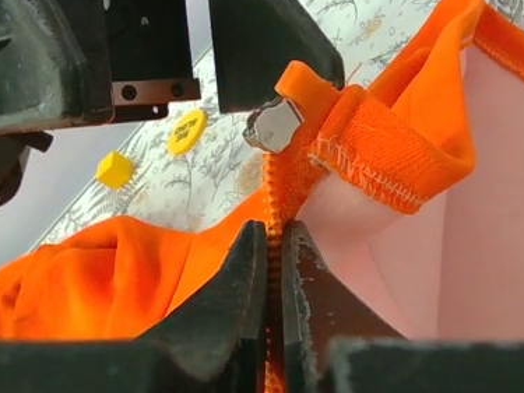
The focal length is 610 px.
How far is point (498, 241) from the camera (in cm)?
27.1
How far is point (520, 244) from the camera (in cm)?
26.3
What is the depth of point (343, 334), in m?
0.079
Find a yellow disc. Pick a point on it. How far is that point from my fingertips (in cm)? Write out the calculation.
Where the fingertips would meet: pixel (276, 231), depth ~ 14.9 cm
Yellow disc: pixel (193, 122), depth ~ 56.6 cm
Forward = object depth - fingertip depth = 56.6 - 14.9 = 41.7 cm
Right of the fingertips ~ -8.0 cm
Down from the fingertips ~ -5.0 cm
Straight-line distance = sqrt(forward**2 + right**2 + down**2) = sqrt(41.7**2 + (-8.0)**2 + (-5.0)**2) = 42.8 cm
